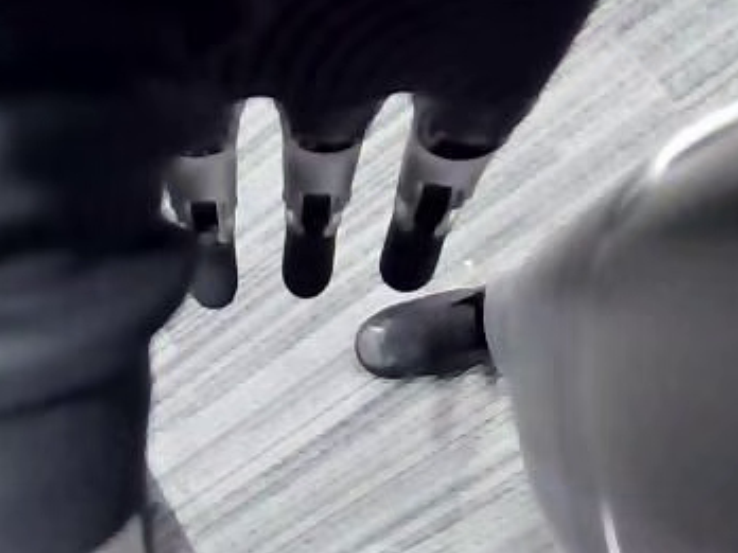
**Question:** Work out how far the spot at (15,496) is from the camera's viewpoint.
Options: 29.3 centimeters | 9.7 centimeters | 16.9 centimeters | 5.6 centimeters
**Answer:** 5.6 centimeters

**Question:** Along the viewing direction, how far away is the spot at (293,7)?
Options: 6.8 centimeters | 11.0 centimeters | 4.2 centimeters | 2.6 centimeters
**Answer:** 6.8 centimeters

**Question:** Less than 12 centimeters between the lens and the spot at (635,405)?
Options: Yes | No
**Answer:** No

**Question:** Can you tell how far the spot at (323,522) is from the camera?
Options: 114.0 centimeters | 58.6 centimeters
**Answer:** 58.6 centimeters

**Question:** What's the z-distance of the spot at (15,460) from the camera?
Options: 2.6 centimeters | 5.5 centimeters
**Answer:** 5.5 centimeters

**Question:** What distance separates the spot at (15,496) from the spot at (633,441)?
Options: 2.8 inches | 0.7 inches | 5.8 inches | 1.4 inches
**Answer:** 5.8 inches

